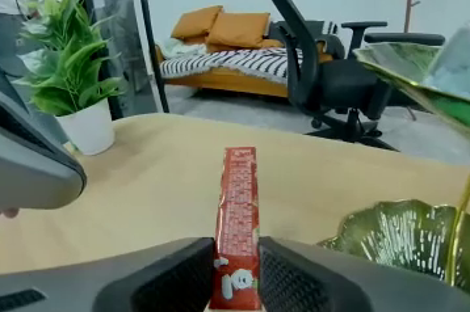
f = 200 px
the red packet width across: 0.026 metres
